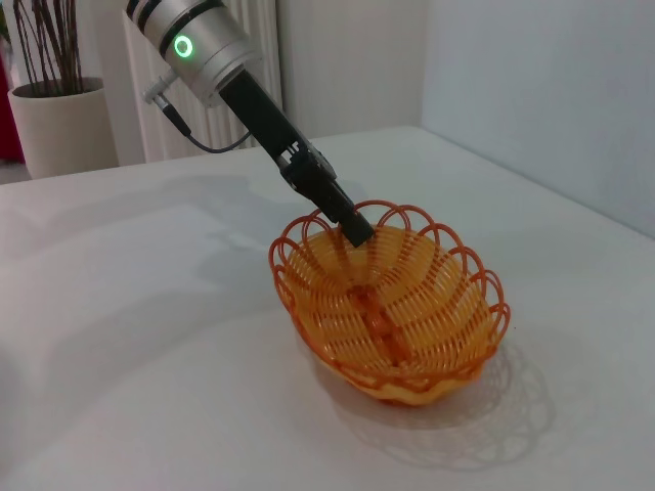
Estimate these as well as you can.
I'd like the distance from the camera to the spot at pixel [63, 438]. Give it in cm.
33.7
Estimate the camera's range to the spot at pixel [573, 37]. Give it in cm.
57.7
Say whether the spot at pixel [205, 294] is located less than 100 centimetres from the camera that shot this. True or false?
True
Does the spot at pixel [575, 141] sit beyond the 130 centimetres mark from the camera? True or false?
False
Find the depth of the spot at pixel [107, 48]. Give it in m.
1.760
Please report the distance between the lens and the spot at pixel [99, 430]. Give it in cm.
34.1
